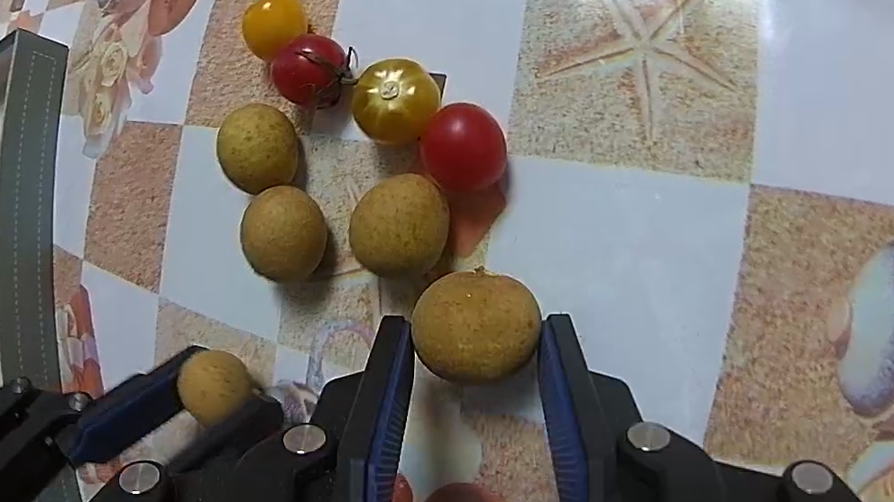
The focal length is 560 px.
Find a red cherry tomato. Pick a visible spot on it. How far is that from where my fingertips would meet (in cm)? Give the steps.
Where the fingertips would meet: pixel (477, 347), depth ≈ 12.9 cm
Red cherry tomato: pixel (464, 146), depth ≈ 13.0 cm
Ahead = object depth - fingertip depth = 13.0 - 12.9 = 0.1 cm
Right of the fingertips ≈ -0.3 cm
Down from the fingertips ≈ -4.8 cm
Straight-line distance = √(ahead² + right² + down²) = √(0.1² + (-0.3)² + (-4.8)²) = 4.8 cm
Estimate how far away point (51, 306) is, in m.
0.220
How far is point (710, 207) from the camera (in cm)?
12.4
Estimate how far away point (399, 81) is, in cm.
13.7
